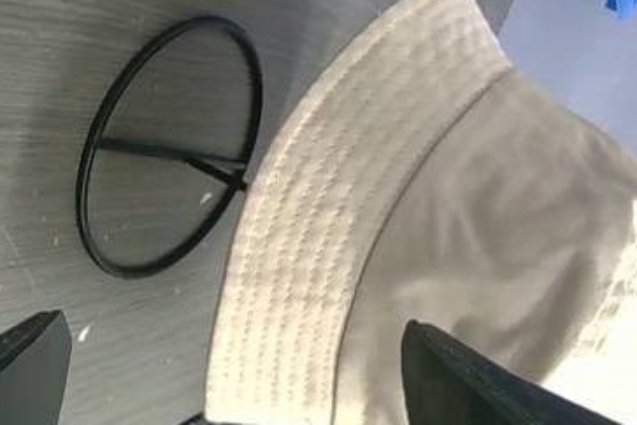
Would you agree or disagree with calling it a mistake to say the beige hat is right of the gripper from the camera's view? Disagree.
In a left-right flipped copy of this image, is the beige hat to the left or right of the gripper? Left.
